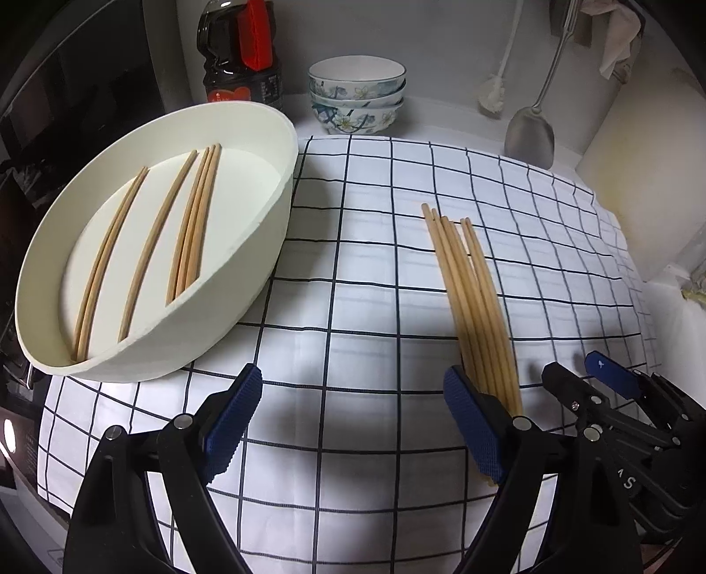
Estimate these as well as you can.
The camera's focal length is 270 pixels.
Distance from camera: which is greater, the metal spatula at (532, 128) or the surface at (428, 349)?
metal spatula at (532, 128)
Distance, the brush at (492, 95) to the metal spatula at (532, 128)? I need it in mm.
83
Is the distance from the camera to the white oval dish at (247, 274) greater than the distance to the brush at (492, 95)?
no
